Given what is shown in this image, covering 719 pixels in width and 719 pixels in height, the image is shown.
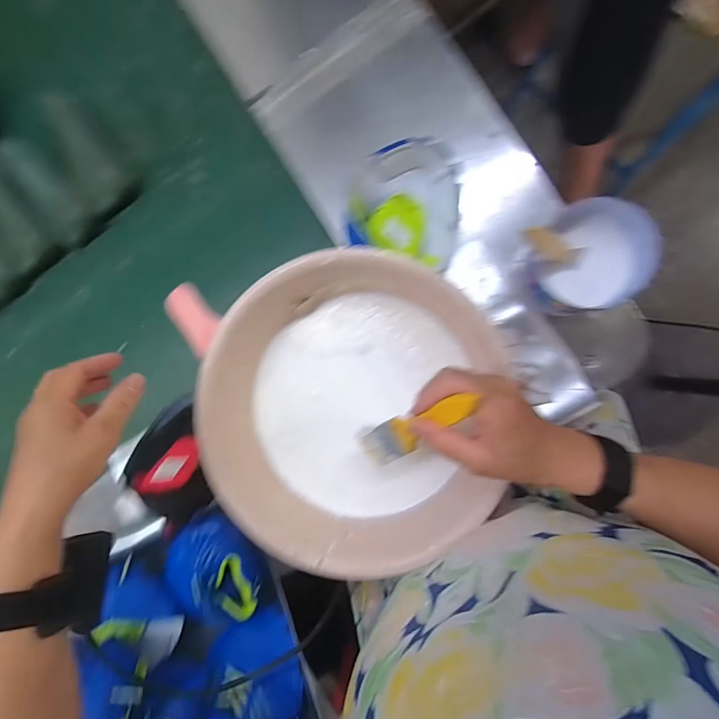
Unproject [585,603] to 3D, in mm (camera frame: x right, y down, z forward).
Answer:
(124, 134, 219)

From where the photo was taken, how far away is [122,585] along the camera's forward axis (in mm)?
478

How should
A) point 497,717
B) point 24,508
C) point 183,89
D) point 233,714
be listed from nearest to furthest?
1. point 497,717
2. point 24,508
3. point 233,714
4. point 183,89

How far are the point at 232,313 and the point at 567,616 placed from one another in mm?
356

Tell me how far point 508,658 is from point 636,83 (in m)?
0.96

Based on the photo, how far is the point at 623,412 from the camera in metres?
0.55

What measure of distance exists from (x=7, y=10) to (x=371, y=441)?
89.8 centimetres

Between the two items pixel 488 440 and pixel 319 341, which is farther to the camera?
pixel 319 341

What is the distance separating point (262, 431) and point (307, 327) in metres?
0.13

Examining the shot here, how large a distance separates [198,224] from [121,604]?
0.51 meters

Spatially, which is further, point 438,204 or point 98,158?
point 98,158

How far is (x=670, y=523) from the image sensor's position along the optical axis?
1.108 feet

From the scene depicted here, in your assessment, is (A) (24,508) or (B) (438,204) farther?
(B) (438,204)

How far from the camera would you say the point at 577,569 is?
0.812 ft

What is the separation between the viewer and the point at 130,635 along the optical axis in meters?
0.47

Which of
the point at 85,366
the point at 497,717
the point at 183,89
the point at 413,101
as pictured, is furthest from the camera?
the point at 183,89

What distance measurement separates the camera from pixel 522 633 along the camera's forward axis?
21.8 centimetres

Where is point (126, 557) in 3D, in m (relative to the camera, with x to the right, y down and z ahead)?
(-0.287, 0.244, 0.489)

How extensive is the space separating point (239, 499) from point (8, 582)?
0.596 ft

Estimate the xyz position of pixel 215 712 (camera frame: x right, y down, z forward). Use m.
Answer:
(-0.158, 0.387, 0.436)

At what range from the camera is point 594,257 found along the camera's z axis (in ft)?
1.35

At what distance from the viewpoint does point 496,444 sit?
29.5 cm

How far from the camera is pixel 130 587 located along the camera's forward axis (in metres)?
0.48
